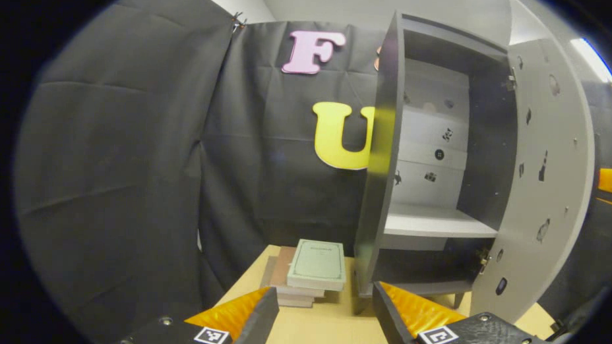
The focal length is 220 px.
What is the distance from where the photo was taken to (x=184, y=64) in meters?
0.687

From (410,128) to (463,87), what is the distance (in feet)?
1.090

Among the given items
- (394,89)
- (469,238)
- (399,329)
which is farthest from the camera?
(469,238)

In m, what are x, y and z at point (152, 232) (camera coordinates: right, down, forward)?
(-0.603, 0.251, 0.625)

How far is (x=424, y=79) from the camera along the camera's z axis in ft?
2.063

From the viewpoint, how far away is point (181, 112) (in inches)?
28.94

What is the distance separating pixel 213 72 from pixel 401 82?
2.866 feet

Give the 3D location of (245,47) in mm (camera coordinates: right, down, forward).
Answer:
(-331, -742, 895)

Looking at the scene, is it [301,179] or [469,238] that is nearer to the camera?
[469,238]

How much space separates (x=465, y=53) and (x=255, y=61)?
2.959 feet

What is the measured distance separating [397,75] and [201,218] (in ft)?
3.395

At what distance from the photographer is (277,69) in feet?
2.935

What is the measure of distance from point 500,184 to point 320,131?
2.337ft

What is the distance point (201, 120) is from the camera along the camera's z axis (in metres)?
0.864

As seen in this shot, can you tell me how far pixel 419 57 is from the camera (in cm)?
58.0

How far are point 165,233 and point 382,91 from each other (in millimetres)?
972

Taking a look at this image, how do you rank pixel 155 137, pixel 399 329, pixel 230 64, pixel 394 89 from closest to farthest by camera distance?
pixel 399 329 < pixel 394 89 < pixel 155 137 < pixel 230 64

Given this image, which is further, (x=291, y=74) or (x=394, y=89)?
(x=291, y=74)

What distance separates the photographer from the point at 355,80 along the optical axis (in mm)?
865

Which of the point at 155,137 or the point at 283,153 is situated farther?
the point at 283,153

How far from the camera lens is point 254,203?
92.9 cm

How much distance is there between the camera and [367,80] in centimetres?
85.8

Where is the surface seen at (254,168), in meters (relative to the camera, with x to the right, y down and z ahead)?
(-0.228, -0.020, 0.917)
